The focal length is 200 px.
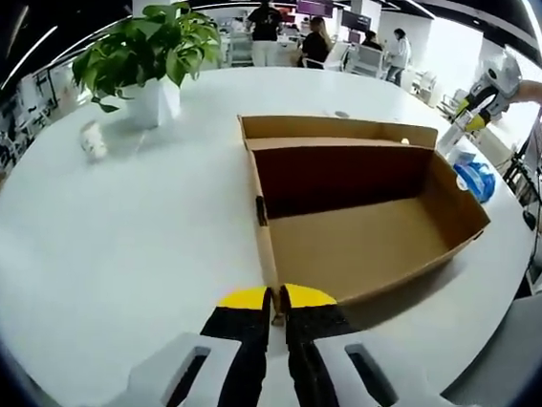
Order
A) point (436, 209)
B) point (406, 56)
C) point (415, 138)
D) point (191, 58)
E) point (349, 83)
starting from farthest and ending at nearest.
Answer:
point (406, 56) > point (349, 83) > point (191, 58) > point (415, 138) > point (436, 209)

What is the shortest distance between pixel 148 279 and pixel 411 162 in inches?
15.10

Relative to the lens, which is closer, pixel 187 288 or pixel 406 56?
pixel 187 288

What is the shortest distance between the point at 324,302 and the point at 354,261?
0.14m

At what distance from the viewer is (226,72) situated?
0.76m

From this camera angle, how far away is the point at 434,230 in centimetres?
23.4

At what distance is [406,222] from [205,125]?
0.43 m

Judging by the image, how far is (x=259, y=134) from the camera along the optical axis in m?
0.34

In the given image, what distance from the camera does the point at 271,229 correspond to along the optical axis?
235 millimetres

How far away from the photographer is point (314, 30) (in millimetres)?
1791

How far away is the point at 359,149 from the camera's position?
0.21 m

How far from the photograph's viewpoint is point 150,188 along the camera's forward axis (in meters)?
0.28

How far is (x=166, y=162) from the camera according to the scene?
0.33 metres

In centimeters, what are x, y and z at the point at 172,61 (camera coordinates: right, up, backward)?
(-17.6, 24.7, -25.7)

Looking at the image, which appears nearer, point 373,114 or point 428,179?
point 428,179

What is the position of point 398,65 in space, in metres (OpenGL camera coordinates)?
(2.080, 2.262, -2.220)

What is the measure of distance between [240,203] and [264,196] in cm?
5.0

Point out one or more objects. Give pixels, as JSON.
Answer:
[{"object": "white table", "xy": [108, 256]}]
